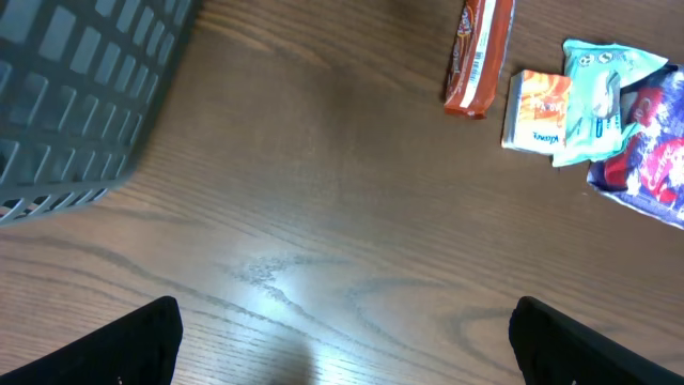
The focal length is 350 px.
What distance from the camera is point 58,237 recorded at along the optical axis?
1.057ft

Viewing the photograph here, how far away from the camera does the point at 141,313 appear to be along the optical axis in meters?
0.080

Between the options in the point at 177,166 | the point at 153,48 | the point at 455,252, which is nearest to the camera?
the point at 153,48

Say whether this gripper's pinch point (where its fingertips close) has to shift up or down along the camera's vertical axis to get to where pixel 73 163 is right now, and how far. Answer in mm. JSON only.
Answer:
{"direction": "up", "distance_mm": 54}

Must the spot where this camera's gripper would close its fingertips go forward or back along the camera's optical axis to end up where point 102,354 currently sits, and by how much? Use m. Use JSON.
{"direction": "back", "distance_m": 0.028}

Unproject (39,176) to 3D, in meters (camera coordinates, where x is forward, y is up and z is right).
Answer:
(0.198, 0.010, -0.177)

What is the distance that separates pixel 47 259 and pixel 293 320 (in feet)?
0.779

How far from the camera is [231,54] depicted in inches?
13.19

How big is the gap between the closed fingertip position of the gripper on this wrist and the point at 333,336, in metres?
0.274

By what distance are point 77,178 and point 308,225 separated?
0.187 meters

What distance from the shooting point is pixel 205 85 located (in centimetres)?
33.3

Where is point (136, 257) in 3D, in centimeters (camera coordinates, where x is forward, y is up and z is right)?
(32.9, -6.1, -20.0)

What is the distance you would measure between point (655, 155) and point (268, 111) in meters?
0.363

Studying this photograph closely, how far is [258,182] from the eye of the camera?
0.338 m

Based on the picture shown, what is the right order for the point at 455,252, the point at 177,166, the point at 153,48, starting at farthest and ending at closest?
the point at 455,252
the point at 177,166
the point at 153,48

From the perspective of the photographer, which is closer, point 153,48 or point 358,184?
point 153,48

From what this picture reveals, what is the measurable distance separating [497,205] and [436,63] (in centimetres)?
15.9

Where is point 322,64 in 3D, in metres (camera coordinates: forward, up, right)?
(0.343, 0.127, -0.023)

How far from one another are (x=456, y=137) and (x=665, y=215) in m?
0.213

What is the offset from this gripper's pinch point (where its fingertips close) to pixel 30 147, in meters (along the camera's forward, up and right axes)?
(0.088, 0.058, -0.167)

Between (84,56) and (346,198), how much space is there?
0.228 meters

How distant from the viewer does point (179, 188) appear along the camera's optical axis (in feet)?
1.089

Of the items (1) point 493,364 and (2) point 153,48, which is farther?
(1) point 493,364

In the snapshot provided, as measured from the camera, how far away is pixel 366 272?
34.8cm

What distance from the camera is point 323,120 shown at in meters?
0.343

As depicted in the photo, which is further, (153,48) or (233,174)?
(233,174)

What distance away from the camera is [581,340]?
68 mm
